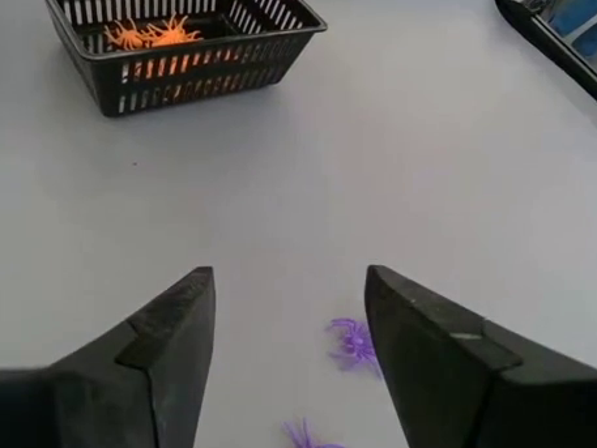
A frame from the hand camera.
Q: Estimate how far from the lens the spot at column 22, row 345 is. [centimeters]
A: 16.0 cm.
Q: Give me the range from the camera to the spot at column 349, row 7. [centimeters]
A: The depth is 41.2 cm.
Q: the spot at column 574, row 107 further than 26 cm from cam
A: yes
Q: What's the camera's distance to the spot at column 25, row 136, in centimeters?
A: Approximately 21.4 cm.
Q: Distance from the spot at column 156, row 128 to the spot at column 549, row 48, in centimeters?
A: Around 43.9 cm, point to point.
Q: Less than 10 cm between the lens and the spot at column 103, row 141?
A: no
